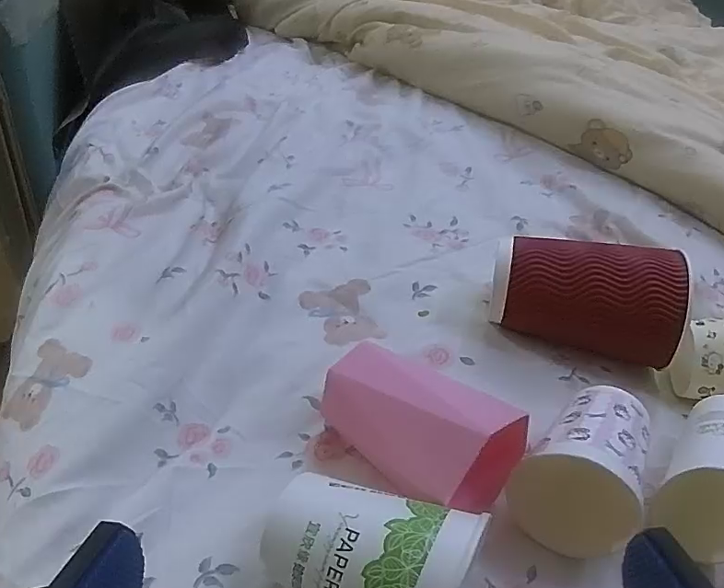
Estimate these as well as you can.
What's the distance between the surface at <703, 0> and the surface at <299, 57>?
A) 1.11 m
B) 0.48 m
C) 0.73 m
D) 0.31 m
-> A
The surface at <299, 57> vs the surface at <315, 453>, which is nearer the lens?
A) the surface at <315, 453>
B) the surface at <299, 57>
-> A
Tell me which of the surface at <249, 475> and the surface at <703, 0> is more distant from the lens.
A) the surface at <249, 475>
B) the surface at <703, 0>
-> B
